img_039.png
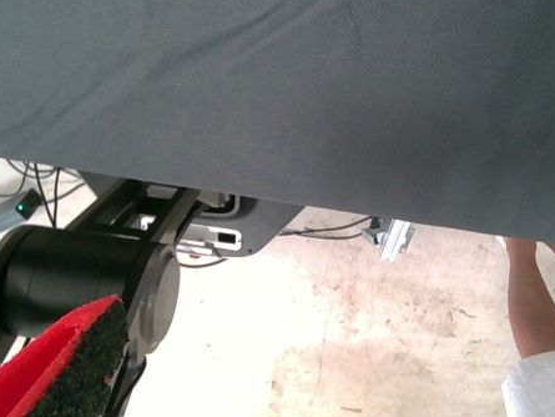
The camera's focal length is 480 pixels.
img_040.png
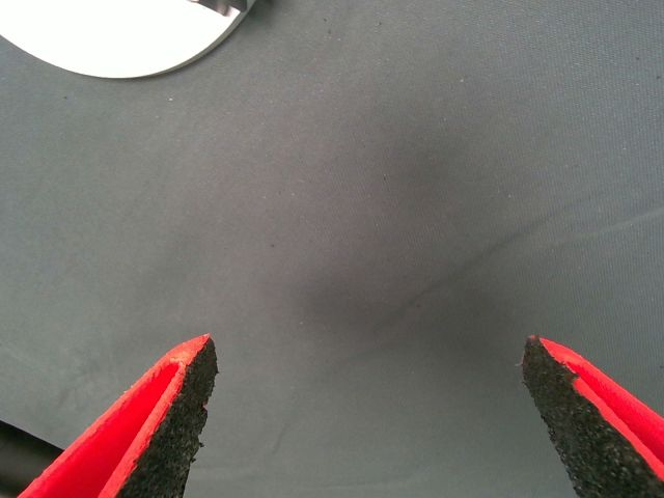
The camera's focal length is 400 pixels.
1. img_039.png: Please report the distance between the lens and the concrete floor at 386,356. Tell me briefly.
Approximately 1.685 metres.
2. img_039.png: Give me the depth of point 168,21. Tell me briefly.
About 0.181 metres from the camera.
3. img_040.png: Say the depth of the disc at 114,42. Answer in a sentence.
Its depth is about 0.145 metres.
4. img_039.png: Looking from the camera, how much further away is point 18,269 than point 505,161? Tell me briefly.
Approximately 0.312 metres.
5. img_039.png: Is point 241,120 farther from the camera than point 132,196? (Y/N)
N.
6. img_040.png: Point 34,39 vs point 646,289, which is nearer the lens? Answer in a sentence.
Point 34,39 is closer.
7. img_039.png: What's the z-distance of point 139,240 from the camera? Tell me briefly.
Roughly 0.568 metres.
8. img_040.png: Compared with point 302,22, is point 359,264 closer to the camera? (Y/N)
N.
